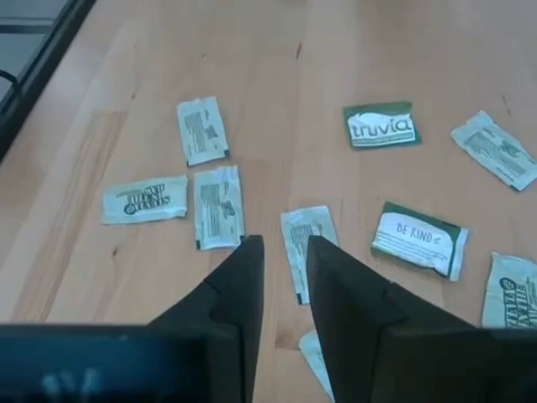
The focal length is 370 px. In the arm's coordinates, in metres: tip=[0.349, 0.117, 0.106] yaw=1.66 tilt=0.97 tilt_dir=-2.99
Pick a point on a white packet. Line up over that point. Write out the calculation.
White packet: pixel (218, 189)
Going straight down, the gripper lands at: (288, 349)
Error right in the picture ≈ -0.044 m
Error up in the picture ≈ 0.106 m
Picture right, in the arm's axes = (cos(yaw), sin(yaw)) = (cos(1.66), sin(1.66)) = (-0.089, 0.996)
Picture up, in the arm's axes = (-sin(yaw), cos(yaw)) = (-0.996, -0.089)
Move = error right × picture right + error up × picture up = -0.044 × (-0.089, 0.996) + 0.106 × (-0.996, -0.089) = (-0.102, -0.053) m
New position = tip + move = (0.349, 0.117) + (-0.102, -0.053) = (0.247, 0.064) m
Length of the move = √((-0.102)² + (-0.053)²) = 0.115 m
Lined up before moving (within 0.02 m)? 0.115 ≥ 0.02, so no
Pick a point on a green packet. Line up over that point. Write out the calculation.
Green packet: pixel (416, 236)
Going straight down, the gripper lands at: (288, 349)
Error right in the picture ≈ 0.084 m
Error up in the picture ≈ 0.064 m
Picture right, in the arm's axes = (cos(yaw), sin(yaw)) = (cos(1.66), sin(1.66)) = (-0.089, 0.996)
Picture up, in the arm's axes = (-sin(yaw), cos(yaw)) = (-0.996, -0.089)
Move = error right × picture right + error up × picture up = 0.084 × (-0.089, 0.996) + 0.064 × (-0.996, -0.089) = (-0.071, 0.078) m
New position = tip + move = (0.349, 0.117) + (-0.071, 0.078) = (0.278, 0.195) m
Length of the move = √((-0.071)² + 0.078²) = 0.105 m
Lined up before moving (within 0.02 m)? 0.105 ≥ 0.02, so no
